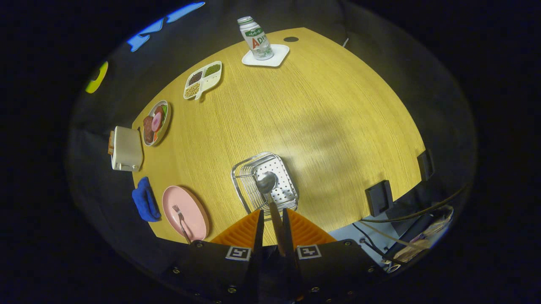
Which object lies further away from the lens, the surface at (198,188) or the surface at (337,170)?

The surface at (198,188).

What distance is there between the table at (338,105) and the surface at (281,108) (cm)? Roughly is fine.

13cm.

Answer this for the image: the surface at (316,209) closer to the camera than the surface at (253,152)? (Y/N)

Y.

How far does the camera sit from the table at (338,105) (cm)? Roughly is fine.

27cm.

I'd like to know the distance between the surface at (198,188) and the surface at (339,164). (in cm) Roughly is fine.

34cm.

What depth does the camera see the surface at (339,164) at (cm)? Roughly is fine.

25cm.

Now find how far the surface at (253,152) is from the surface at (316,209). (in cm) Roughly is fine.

19cm.

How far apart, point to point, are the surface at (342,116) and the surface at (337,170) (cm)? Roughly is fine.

14cm.

